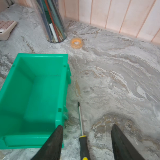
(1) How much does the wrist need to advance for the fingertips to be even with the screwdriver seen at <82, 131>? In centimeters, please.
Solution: 7.1 centimeters.
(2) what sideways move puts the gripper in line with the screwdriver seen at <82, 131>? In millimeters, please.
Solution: 10 millimeters left.
